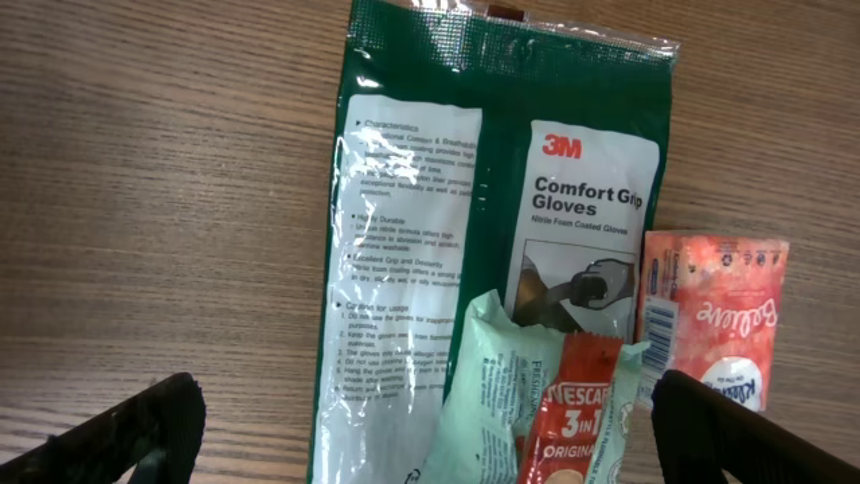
What about the red sachet at (566,428), within 4 inches of the jaw tips? Answer in JSON. Answer: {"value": true}
